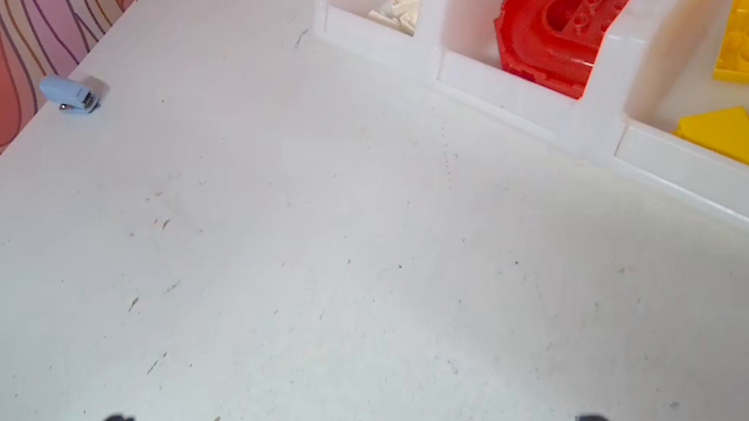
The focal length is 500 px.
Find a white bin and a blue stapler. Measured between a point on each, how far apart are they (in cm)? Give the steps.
White bin: at (364, 29), depth ≈ 39.3 cm
Blue stapler: at (76, 94), depth ≈ 54.3 cm
Gap across the image ≈ 30.9 cm
Depth gap = 54.3 - 39.3 = 15.0 cm
Total distance = √(gap across the image² + depth gap²) = √(30.9² + 15.0²) = 34.3 cm
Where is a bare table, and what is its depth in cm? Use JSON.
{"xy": [317, 256], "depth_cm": 35.1}
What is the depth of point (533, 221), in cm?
30.6
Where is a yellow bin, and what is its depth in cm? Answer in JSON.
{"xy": [727, 191], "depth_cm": 23.7}
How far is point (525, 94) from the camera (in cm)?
30.2
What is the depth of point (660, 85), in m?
0.29
